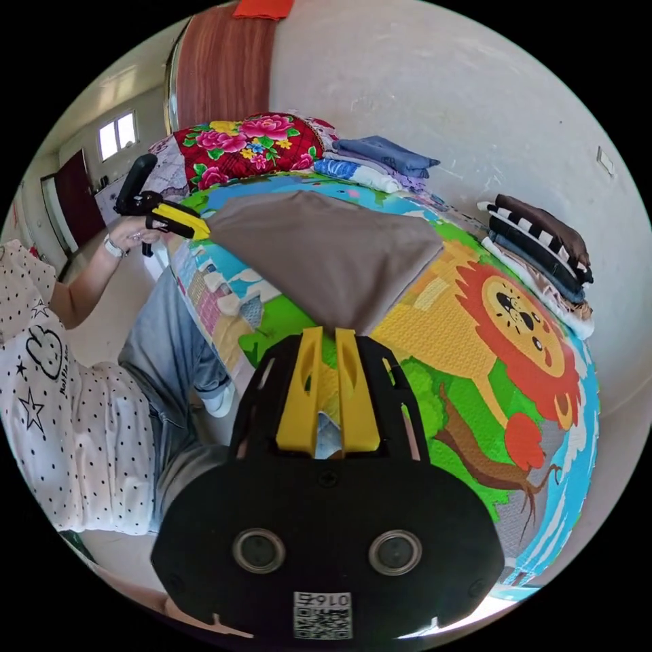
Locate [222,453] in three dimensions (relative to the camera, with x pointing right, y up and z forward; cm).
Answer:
(-21.0, -24.1, 29.8)

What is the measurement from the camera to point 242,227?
310 mm

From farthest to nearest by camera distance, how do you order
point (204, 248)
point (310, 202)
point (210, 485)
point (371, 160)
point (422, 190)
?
point (422, 190), point (371, 160), point (310, 202), point (204, 248), point (210, 485)

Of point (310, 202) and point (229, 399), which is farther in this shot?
point (229, 399)

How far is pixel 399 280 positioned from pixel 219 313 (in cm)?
25.3

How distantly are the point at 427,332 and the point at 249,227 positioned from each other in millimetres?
340

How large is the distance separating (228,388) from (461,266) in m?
0.81

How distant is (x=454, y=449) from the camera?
132 millimetres

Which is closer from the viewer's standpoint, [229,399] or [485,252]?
[485,252]

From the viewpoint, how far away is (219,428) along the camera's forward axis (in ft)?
1.96

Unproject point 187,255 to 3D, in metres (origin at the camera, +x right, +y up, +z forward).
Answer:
(-0.294, 0.157, 0.316)

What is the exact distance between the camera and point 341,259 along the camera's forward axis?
0.855ft

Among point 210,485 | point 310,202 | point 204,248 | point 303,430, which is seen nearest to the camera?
point 210,485

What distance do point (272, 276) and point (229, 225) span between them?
20.2cm

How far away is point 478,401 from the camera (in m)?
0.16

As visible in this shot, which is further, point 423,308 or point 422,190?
point 422,190

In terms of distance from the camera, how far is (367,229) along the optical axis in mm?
310

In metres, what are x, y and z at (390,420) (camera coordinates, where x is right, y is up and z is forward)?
(0.024, -0.033, 0.065)

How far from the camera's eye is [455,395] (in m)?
0.16

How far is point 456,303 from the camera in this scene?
9.67 inches

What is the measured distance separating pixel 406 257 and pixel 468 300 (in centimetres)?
12.1

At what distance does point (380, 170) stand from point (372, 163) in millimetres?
48

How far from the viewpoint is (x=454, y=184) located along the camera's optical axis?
0.58 meters
